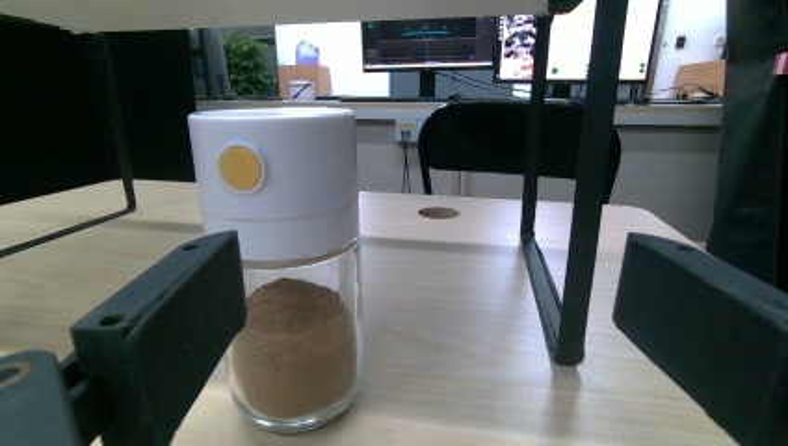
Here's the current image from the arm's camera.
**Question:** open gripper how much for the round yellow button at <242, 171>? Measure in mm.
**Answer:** around 14 millimetres

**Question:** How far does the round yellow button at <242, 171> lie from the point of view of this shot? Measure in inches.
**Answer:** around 5.0 inches

